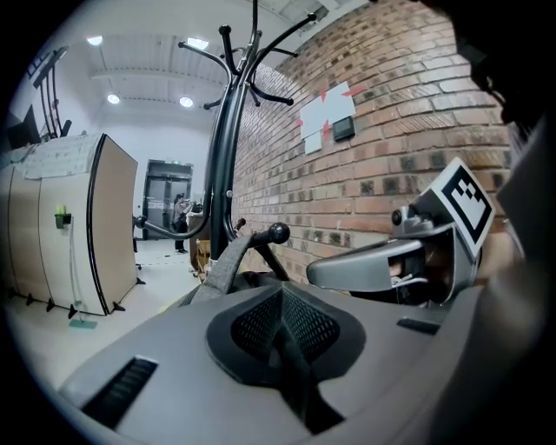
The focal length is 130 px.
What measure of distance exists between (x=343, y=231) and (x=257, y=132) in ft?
3.450

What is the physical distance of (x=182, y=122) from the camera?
331.8 cm

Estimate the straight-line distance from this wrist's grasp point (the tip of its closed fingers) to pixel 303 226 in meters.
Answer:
0.499

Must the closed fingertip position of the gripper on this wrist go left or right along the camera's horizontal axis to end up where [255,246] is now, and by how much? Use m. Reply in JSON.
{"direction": "left", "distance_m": 0.034}

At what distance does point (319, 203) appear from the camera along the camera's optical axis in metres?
0.527

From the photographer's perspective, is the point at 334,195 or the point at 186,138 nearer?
the point at 334,195

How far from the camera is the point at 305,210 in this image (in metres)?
0.589

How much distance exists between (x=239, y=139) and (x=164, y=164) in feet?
13.037

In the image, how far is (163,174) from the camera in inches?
132.59

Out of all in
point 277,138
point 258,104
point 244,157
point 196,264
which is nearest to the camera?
point 258,104

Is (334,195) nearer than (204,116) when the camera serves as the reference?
Yes

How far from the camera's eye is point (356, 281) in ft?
0.260

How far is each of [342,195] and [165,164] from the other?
525.6cm

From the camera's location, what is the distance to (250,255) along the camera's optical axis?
3.344 ft

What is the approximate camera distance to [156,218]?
11.028 ft

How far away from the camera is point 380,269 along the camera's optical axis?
0.069 m

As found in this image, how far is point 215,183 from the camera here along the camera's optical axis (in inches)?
7.80

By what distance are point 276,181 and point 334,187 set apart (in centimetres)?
38.5

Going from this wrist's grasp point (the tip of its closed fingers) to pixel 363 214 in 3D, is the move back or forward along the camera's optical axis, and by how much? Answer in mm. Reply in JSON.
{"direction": "forward", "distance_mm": 273}

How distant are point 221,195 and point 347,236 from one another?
1.366 ft

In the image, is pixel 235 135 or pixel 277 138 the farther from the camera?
pixel 277 138

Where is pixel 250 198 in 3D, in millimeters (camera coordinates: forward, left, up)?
(1047, 229, 190)

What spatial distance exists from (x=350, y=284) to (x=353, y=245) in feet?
1.279

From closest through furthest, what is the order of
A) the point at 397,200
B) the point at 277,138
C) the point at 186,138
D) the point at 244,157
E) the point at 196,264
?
the point at 397,200
the point at 277,138
the point at 244,157
the point at 196,264
the point at 186,138

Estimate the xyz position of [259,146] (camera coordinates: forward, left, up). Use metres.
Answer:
(0.957, 0.155, 0.603)

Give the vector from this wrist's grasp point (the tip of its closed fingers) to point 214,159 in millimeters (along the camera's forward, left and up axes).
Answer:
(89, 118, 160)

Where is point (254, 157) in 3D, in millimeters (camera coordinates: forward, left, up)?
(1007, 195, 528)
